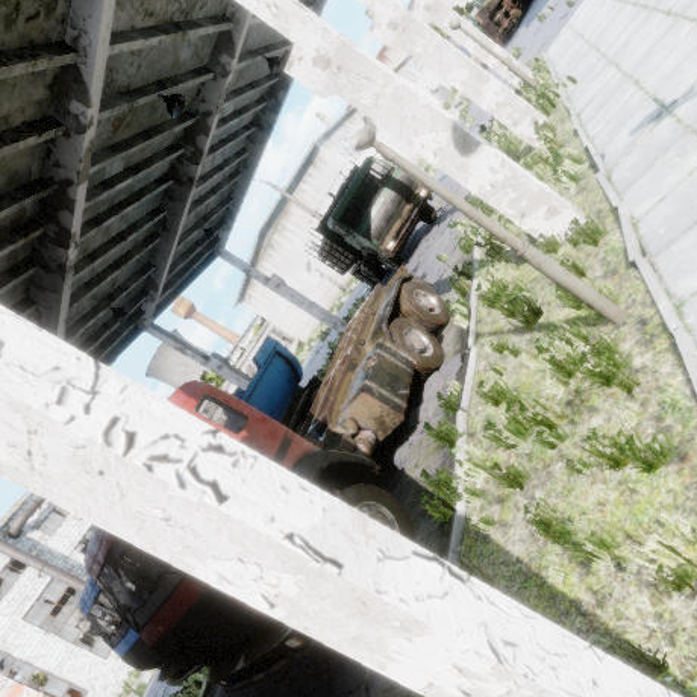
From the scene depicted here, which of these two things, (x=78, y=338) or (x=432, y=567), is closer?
(x=432, y=567)

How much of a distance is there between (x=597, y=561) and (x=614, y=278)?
3.65 m

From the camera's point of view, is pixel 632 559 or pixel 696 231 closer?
pixel 632 559

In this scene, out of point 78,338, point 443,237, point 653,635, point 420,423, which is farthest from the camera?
point 443,237

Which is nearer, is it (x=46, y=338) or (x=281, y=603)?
(x=46, y=338)

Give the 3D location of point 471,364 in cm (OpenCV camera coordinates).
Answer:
(199, 30, 800)

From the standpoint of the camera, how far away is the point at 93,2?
7.46 metres

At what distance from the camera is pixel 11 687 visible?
82.3 inches

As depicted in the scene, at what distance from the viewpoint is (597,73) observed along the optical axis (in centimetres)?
1171

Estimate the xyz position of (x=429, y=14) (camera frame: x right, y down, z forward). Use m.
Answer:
(2.66, -11.07, 17.67)

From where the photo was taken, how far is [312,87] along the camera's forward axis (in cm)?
743

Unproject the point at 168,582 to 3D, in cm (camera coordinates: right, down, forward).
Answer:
(-203, 265, 514)

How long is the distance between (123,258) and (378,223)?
30.3ft

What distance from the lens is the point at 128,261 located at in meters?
15.0

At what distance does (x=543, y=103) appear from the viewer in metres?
13.6

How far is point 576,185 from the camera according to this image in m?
8.81

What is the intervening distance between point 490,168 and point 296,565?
23.1 feet

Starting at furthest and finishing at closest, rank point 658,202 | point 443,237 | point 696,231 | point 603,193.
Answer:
point 443,237 → point 603,193 → point 658,202 → point 696,231

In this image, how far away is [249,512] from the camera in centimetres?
169

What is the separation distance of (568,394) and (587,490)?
1345 millimetres

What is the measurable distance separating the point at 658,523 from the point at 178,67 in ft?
43.2

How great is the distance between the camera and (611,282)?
5.94 metres

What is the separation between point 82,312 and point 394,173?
12.2m
